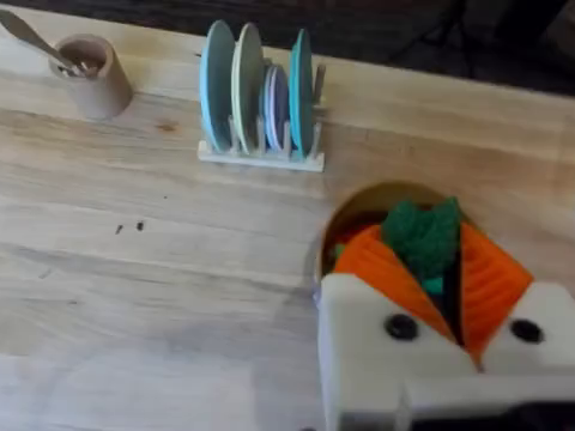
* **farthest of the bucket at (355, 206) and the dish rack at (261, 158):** The dish rack.
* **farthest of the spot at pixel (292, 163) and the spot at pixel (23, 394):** The spot at pixel (292, 163).
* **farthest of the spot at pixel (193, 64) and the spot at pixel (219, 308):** The spot at pixel (193, 64).
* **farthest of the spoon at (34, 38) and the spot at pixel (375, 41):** The spot at pixel (375, 41).
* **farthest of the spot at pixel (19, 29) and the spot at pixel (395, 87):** The spot at pixel (395, 87).
